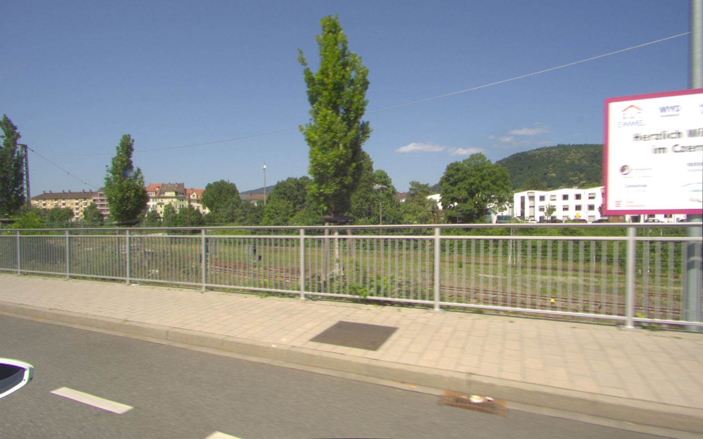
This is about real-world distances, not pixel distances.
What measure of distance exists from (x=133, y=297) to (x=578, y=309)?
3814 cm

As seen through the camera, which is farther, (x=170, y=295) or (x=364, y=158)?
(x=364, y=158)

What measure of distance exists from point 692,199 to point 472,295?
37929mm

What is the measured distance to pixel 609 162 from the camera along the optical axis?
188 inches

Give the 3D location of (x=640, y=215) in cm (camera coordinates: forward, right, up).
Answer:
(468, 376, 13)

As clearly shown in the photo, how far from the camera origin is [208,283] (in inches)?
307

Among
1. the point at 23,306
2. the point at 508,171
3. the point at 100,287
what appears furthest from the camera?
the point at 508,171

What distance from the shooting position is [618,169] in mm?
4777

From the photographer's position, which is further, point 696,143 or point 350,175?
point 350,175

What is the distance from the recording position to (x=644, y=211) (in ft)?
15.4

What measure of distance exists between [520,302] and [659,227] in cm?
3598

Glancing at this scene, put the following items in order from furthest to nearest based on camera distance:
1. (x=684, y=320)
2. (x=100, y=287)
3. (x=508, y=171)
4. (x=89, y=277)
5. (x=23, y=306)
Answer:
(x=508, y=171)
(x=684, y=320)
(x=89, y=277)
(x=100, y=287)
(x=23, y=306)

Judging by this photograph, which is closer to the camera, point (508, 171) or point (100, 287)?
point (100, 287)

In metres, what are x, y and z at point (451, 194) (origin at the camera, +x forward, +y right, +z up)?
(78.46, 21.69, 6.67)

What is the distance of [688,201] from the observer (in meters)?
4.50

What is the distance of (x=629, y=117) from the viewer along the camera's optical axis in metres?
4.69

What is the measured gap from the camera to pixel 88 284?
333 inches

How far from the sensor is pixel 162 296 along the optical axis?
695 centimetres

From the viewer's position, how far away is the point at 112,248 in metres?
11.0

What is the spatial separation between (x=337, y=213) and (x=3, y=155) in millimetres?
14407

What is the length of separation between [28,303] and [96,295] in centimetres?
107

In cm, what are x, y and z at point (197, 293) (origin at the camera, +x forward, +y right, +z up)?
(734, -315, -132)

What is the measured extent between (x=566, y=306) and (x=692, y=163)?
35959 mm
